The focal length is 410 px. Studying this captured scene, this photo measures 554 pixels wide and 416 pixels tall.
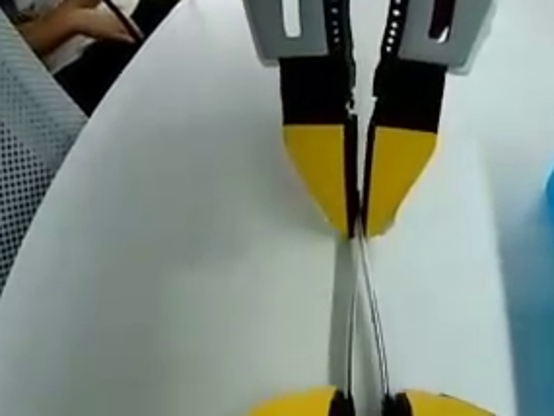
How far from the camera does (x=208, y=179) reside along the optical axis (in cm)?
18.4

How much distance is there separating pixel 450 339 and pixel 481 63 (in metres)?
0.179

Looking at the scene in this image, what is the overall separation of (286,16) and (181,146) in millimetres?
100

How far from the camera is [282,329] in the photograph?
139 mm

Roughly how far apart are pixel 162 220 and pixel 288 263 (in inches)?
2.34

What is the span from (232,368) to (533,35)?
0.967ft

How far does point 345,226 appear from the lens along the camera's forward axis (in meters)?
0.149

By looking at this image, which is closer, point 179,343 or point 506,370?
point 506,370

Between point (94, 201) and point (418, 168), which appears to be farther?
point (94, 201)

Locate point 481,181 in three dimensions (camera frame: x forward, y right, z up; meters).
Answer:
(0.166, 0.090, 0.012)

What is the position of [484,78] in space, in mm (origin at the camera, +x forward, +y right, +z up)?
(212, 120, 78)

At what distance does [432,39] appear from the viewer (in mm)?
109

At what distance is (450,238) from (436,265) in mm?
14

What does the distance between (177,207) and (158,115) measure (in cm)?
6.8

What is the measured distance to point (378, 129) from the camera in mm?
126

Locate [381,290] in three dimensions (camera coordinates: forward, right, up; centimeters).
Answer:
(14.2, 3.7, -3.0)

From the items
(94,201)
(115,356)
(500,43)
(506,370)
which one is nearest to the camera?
(506,370)

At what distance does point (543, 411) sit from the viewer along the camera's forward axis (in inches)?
4.13

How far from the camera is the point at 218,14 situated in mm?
285

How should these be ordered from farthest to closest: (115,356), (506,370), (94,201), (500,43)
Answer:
(500,43) > (94,201) > (115,356) > (506,370)

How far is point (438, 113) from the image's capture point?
118mm

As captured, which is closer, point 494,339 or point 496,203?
point 494,339

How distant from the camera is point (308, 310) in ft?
0.465
